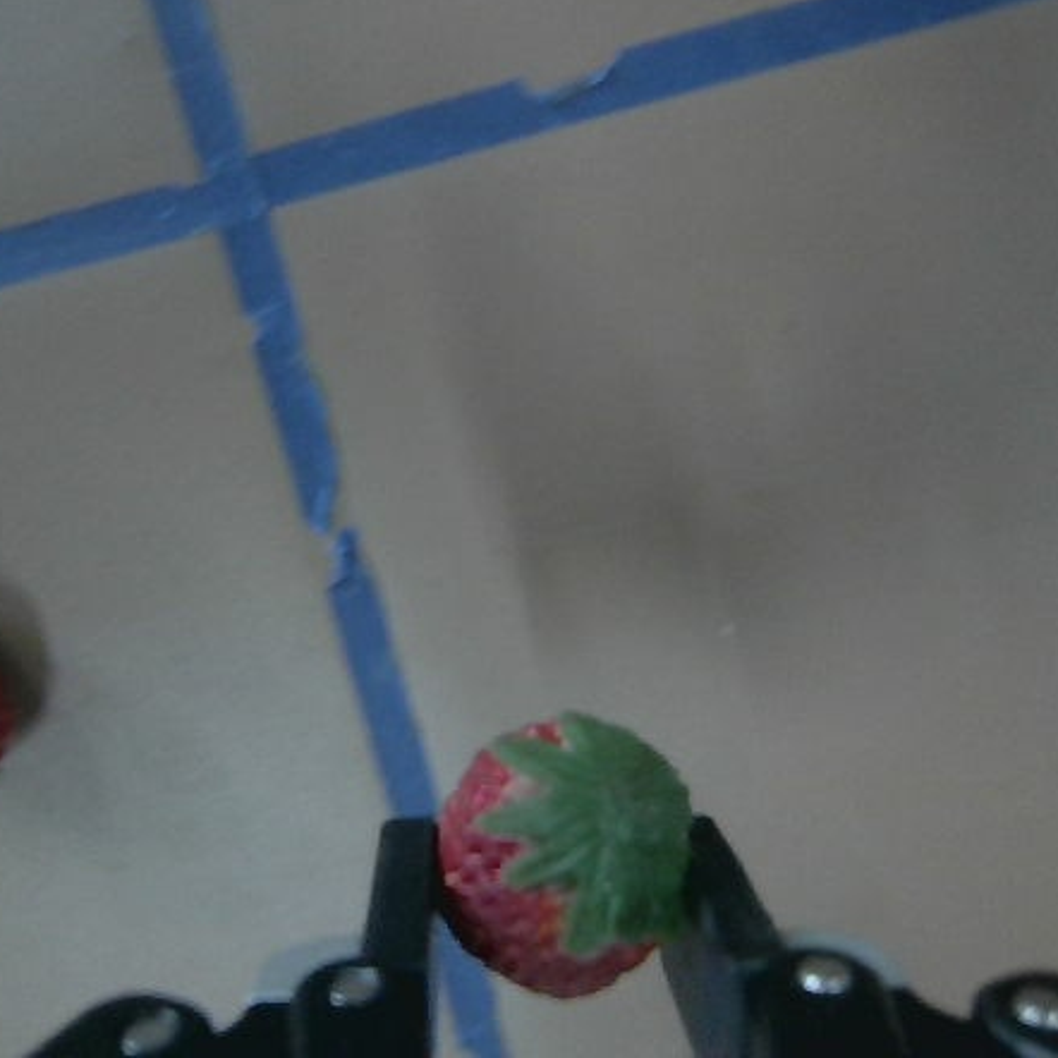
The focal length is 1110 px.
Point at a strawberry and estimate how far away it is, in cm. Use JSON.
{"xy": [566, 824], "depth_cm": 12.9}
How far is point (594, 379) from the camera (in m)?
0.198
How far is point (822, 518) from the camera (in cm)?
19.9
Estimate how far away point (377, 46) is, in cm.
19.1
